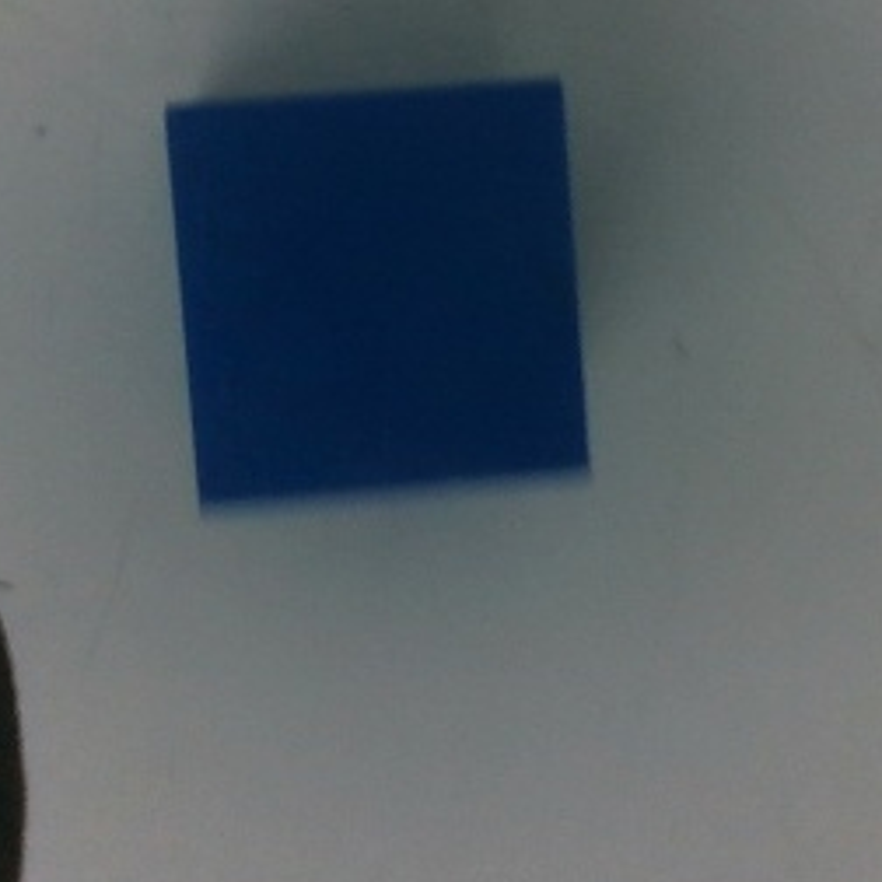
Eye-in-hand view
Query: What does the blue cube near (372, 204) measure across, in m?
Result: 0.048 metres.
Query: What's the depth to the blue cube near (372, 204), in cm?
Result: 19.4 centimetres.
